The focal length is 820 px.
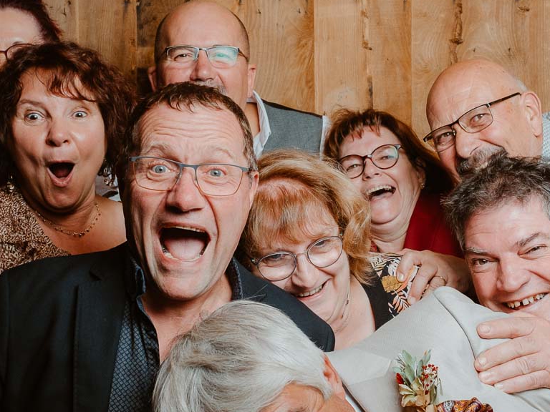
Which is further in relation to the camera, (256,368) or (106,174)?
(106,174)

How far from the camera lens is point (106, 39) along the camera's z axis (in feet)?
11.6

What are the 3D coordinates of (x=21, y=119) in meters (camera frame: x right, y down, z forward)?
(-0.71, -0.24, 2.32)

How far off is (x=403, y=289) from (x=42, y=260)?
1.07 meters

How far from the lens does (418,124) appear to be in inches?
140

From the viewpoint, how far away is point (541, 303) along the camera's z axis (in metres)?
1.99

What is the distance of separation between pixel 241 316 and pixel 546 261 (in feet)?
2.63

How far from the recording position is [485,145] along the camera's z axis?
8.48 feet

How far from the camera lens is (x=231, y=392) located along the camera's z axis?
1.56 m

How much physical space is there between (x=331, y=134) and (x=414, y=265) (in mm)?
692

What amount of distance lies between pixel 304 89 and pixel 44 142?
58.6 inches

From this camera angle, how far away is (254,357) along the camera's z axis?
1.58 meters

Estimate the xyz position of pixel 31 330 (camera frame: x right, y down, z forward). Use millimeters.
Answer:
(-538, 277, 1847)

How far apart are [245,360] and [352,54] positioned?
2193mm

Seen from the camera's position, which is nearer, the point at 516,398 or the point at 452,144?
the point at 516,398

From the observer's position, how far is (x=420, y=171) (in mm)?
2957

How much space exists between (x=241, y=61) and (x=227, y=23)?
0.46 feet

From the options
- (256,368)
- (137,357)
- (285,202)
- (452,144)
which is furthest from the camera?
(452,144)

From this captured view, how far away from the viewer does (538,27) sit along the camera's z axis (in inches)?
134

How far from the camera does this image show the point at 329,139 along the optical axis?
3.00 meters

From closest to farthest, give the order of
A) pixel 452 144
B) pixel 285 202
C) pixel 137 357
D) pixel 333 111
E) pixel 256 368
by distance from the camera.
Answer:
pixel 256 368 < pixel 137 357 < pixel 285 202 < pixel 452 144 < pixel 333 111

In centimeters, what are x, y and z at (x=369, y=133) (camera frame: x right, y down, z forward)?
(34, -26, 287)

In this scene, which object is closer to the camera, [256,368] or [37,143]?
[256,368]
